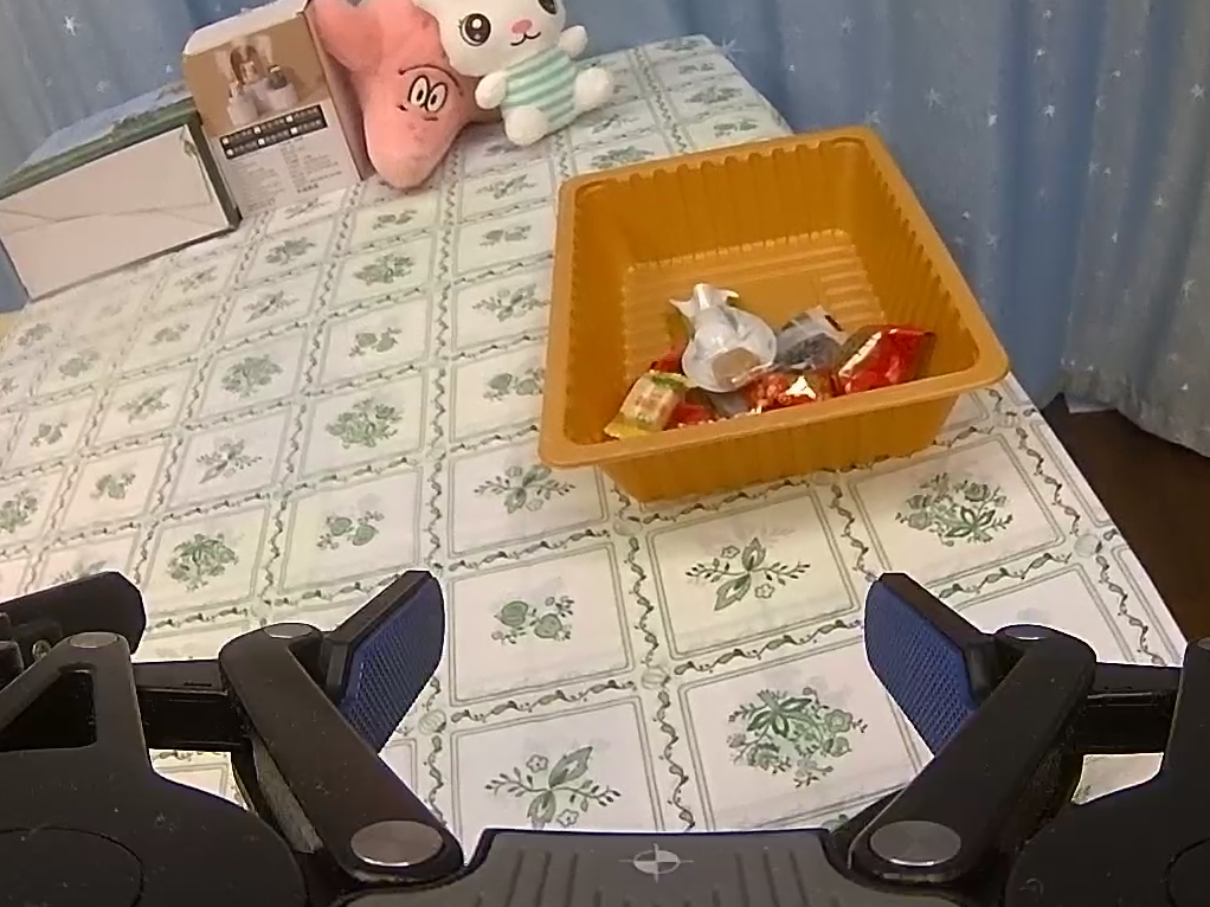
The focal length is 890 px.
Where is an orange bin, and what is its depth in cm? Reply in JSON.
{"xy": [798, 222], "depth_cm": 61.0}
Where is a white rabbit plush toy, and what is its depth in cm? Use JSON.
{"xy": [509, 40], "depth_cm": 76.1}
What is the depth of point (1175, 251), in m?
1.16
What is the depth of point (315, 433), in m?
0.55
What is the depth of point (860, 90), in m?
1.07
